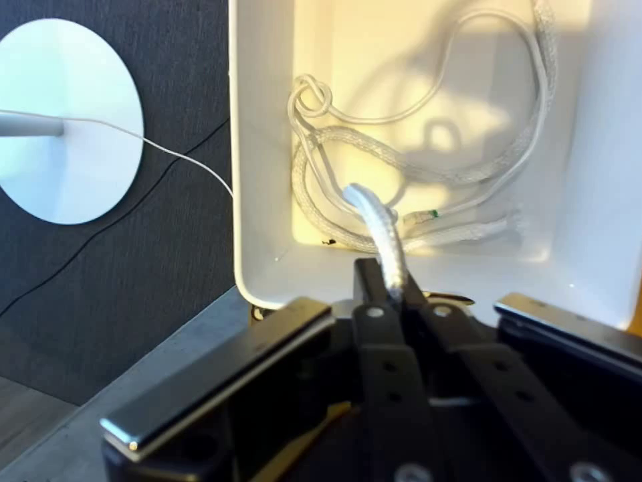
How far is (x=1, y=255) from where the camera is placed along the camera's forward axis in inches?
59.11

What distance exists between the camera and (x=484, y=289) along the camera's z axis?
0.467 metres

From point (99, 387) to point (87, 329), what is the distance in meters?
0.193

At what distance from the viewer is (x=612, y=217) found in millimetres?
383

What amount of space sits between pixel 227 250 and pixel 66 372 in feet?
2.329

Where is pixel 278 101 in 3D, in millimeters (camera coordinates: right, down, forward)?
(-40, -131, 458)

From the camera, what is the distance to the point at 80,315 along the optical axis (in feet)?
4.847

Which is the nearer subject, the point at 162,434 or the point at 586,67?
the point at 162,434

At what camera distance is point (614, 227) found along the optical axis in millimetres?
379

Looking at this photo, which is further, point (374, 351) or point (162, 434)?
point (374, 351)

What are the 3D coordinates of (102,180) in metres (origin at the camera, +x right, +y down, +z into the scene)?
(-0.617, -0.171, 1.357)

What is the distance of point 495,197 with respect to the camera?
0.496 metres

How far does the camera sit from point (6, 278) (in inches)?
59.62

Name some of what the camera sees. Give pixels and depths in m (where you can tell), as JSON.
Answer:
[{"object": "rope", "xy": [380, 227]}, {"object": "bin", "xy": [242, 201], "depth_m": 0.383}]

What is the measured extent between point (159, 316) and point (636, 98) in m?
1.311

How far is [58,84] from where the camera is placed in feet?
4.350

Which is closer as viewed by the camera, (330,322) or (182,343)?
(330,322)

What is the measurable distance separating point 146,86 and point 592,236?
117.5cm
